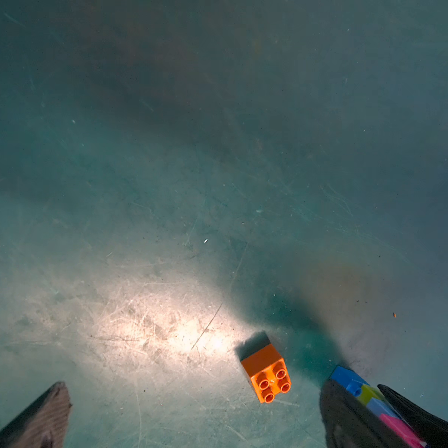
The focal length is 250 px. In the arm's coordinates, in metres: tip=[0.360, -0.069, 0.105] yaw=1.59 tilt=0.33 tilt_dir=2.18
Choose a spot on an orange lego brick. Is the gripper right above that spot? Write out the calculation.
Orange lego brick: at (264, 366)
Where the gripper would land: (160, 274)
Offset right in the image ≈ 0.080 m
Offset up in the image ≈ -0.081 m
Image right, in the arm's axes = (cos(yaw), sin(yaw)) = (cos(1.59), sin(1.59)) = (-0.019, 1.000)
Image up, in the arm's axes = (-sin(yaw), cos(yaw)) = (-1.000, -0.019)
Move = offset right × image right + offset up × image up = 0.080 × (-0.019, 1.000) + (-0.081) × (-1.000, -0.019) = (0.079, 0.082) m
New position = tip + move = (0.360, -0.069) + (0.079, 0.082) = (0.439, 0.013) m
Distance to move = √(0.079² + 0.082²) = 0.114 m
Lined up (within 0.02 m)? 0.114 ≥ 0.02, so no
